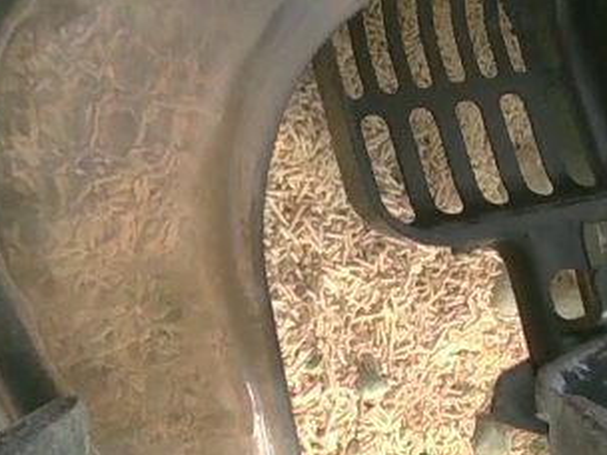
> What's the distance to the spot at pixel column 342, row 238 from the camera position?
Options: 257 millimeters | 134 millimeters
257 millimeters
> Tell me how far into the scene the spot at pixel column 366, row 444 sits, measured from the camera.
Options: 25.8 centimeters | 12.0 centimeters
25.8 centimeters
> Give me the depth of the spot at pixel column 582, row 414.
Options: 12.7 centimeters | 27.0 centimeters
12.7 centimeters
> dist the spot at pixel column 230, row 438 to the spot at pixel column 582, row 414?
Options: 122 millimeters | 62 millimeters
62 millimeters
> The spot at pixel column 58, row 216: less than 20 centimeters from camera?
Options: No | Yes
Yes
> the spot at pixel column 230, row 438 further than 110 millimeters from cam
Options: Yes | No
Yes
